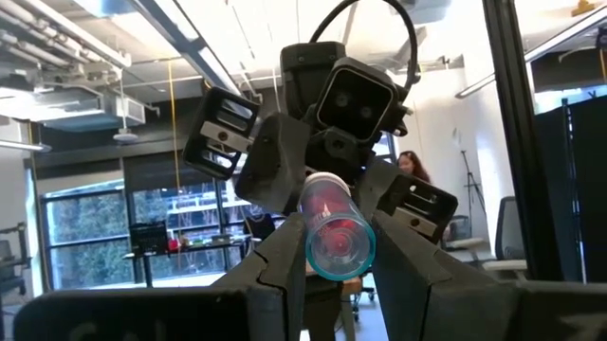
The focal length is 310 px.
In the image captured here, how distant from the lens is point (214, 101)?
0.20m

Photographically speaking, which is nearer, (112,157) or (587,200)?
(587,200)

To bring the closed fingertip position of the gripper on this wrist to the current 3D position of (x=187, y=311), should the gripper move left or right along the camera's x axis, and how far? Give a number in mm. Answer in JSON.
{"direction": "left", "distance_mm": 24}

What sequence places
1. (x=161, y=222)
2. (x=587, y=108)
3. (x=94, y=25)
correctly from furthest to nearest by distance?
(x=161, y=222)
(x=94, y=25)
(x=587, y=108)

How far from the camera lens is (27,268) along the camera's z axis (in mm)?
3770

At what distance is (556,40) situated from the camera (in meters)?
2.58

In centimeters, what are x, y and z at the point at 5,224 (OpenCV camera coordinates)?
(-366.6, 62.9, 370.4)

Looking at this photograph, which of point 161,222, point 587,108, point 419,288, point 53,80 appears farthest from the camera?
point 161,222

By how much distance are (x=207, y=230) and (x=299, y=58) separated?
4314mm

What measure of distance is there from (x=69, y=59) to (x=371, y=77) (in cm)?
396.9

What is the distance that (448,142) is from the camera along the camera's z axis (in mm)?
4466

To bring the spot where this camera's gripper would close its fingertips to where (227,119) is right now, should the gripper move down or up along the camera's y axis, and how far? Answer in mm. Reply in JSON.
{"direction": "up", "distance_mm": 56}

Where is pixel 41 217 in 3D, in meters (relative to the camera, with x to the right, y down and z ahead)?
(-3.684, 0.612, 4.218)

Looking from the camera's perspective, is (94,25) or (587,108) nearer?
(587,108)

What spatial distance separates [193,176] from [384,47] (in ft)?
10.33

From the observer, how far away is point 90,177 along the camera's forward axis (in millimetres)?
4296

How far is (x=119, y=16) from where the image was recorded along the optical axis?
2899 millimetres

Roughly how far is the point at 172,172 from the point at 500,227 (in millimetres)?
3942

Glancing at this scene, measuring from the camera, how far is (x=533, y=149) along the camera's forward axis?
1.547 feet

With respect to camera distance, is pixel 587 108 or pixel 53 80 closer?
pixel 587 108

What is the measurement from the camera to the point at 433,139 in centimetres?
448.7

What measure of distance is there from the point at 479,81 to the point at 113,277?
221.78 inches

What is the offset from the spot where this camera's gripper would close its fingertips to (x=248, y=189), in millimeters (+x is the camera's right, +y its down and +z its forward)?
(-48, -8, 90)

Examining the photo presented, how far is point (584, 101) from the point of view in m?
2.17

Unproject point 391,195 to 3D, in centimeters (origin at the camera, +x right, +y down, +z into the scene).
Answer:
(5.6, 1.5, 20.5)

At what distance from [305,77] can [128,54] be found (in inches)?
155.45

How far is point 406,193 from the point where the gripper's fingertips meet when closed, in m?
0.12
